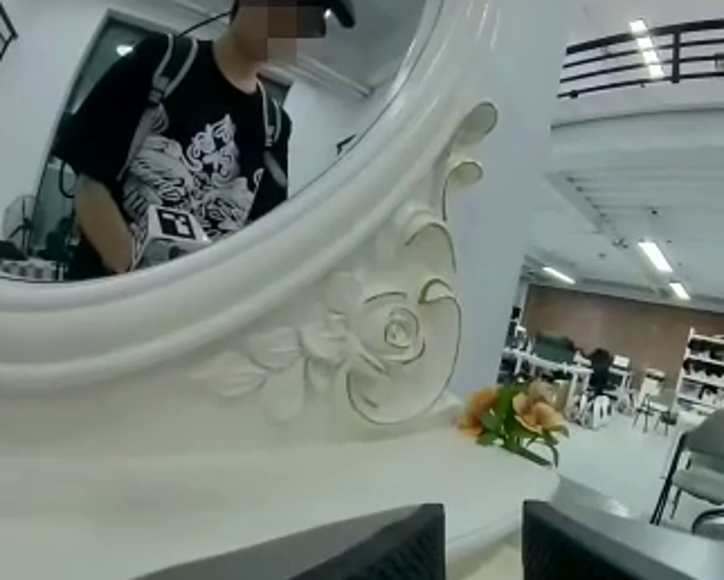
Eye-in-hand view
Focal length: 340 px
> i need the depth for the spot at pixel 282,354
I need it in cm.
23.7
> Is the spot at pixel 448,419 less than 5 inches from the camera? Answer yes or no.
No
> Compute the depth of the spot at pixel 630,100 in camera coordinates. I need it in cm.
180.1
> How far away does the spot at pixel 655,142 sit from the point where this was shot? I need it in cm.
167.3
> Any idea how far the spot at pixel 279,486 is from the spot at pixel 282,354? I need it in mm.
85
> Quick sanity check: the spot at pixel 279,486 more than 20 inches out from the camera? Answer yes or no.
No
